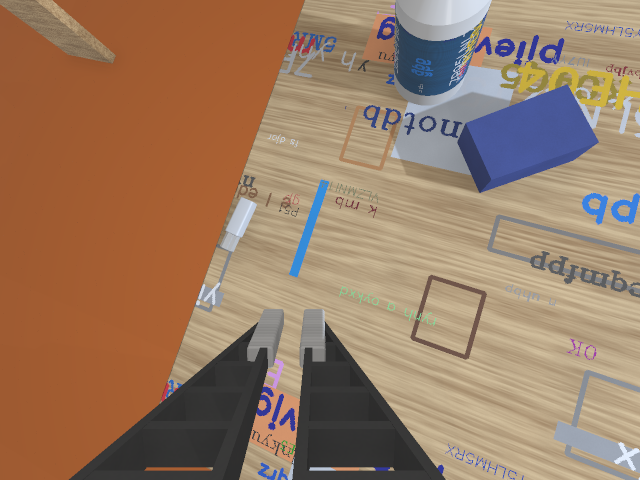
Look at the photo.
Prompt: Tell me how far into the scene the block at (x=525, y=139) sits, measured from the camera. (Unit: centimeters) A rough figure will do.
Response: 24 cm

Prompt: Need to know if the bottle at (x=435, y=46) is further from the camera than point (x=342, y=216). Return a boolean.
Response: false

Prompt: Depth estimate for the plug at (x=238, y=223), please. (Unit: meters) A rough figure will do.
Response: 0.30 m

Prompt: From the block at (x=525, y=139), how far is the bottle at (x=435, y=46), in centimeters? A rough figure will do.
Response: 9 cm

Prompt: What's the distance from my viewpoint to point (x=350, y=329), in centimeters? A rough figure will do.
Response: 27 cm

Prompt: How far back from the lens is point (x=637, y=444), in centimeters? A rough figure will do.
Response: 22 cm

